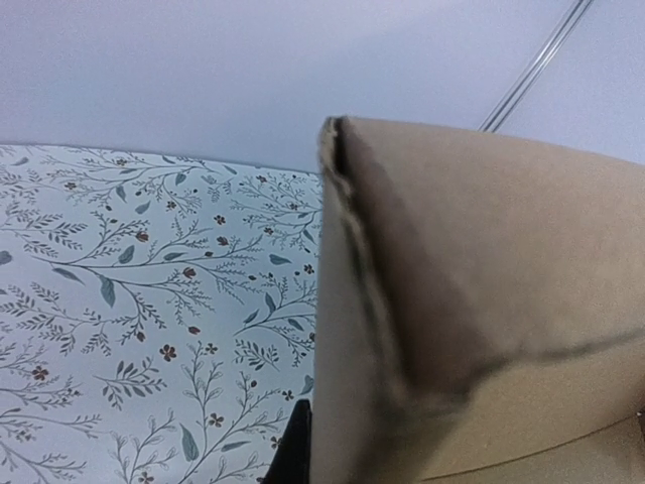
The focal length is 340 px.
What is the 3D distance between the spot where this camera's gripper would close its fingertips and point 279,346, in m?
0.291

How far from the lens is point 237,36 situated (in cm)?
41.1

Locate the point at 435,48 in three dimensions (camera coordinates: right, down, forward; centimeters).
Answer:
(21.9, -35.5, 55.8)

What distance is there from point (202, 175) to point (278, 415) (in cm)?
36.6

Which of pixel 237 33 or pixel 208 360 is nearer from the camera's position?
pixel 208 360

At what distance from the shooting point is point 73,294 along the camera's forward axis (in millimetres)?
281

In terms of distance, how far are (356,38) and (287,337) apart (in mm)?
454

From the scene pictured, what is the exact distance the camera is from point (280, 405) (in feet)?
1.049

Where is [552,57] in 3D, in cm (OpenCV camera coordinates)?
(59.3, -45.6, 65.5)

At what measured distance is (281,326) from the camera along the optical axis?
39.2 cm

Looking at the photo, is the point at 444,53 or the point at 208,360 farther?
the point at 444,53

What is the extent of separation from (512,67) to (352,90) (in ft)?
1.473

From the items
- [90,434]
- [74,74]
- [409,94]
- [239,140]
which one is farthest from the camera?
[409,94]

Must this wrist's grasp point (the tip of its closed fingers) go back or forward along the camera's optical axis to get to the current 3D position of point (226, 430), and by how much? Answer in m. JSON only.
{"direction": "forward", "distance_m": 0.182}

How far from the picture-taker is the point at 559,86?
0.650 metres

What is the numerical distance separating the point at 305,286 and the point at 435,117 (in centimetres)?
50.5

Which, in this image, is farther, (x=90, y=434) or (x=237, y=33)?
(x=237, y=33)

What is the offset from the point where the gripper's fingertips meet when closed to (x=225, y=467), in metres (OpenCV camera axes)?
(-0.083, 0.149, 0.155)

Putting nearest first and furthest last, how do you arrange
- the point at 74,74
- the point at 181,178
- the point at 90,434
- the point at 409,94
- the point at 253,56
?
the point at 90,434 < the point at 74,74 < the point at 253,56 < the point at 181,178 < the point at 409,94

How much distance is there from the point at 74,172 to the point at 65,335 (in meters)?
0.238

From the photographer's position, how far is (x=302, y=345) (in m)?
0.388

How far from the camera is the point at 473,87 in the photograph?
67.9cm

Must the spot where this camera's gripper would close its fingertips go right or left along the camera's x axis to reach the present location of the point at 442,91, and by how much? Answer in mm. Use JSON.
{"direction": "right", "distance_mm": 260}

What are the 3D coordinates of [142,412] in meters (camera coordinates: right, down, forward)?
(-0.154, 0.153, 0.246)

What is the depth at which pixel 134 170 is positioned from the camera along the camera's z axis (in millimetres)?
440

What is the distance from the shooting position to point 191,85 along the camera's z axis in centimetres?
43.7
